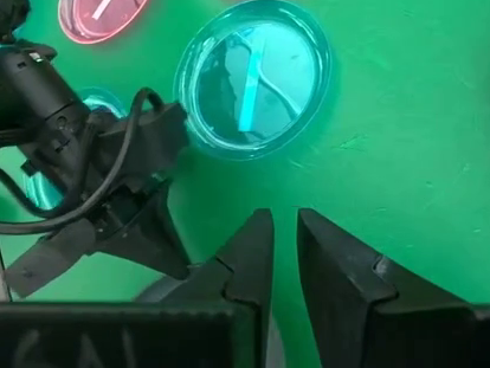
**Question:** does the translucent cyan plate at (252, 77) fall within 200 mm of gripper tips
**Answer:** No

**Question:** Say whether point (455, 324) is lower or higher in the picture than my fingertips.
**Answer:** Lower

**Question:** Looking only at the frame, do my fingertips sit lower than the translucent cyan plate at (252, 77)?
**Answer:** Yes

